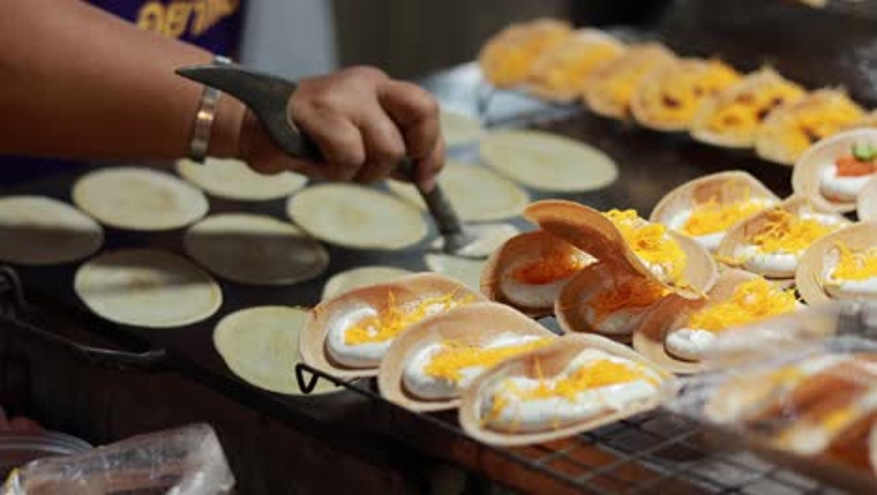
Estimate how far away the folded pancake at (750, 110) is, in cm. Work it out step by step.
Edge pixels: (702, 142), (776, 70)
Physical size ≈ 22.3 cm
Size in pixels = √((776 - 702)² + (142 - 70)²) = 103 px
Focal length ≈ 1260 px
Distance = focal length · physical size / size in pixels = 1260 · 22.3 / 103 = 272.8 cm
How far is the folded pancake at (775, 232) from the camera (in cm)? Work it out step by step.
Edge pixels: (716, 257), (850, 222)
Physical size ≈ 21.5 cm
Size in pixels = √((850 - 716)² + (257 - 222)²) = 138 px
Distance = focal length · physical size / size in pixels = 1260 · 21.5 / 138 = 196.3 cm
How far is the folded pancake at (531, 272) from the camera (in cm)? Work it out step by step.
Edge pixels: (481, 289), (594, 259)
Physical size ≈ 17.1 cm
Size in pixels = √((594 - 481)² + (289 - 259)²) = 117 px
Distance = focal length · physical size / size in pixels = 1260 · 17.1 / 117 = 184.2 cm
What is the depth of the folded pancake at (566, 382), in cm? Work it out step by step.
Edge pixels: (460, 426), (652, 362)
Physical size ≈ 24.1 cm
Size in pixels = √((652 - 460)² + (426 - 362)²) = 202 px
Distance = focal length · physical size / size in pixels = 1260 · 24.1 / 202 = 150.3 cm
